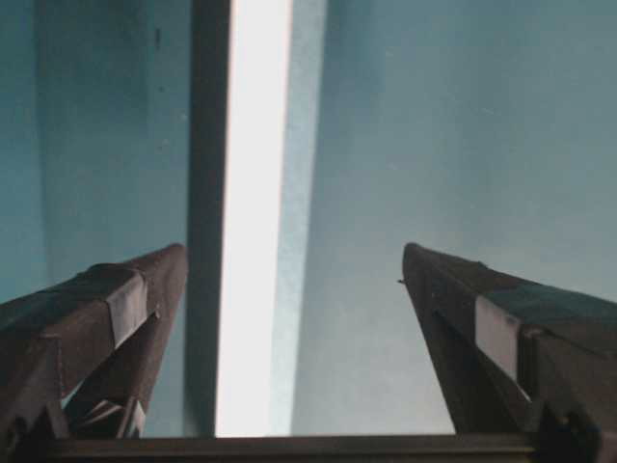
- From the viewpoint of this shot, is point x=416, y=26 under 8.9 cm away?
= no
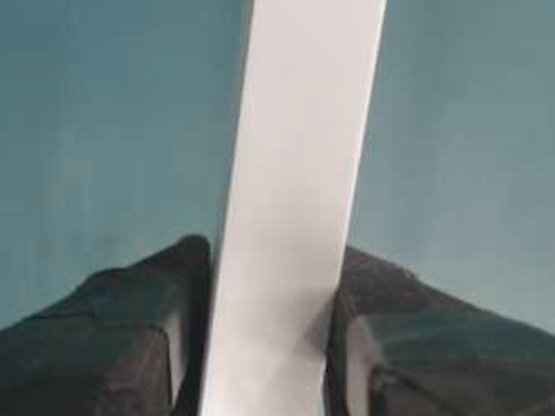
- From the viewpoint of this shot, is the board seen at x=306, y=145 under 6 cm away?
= no
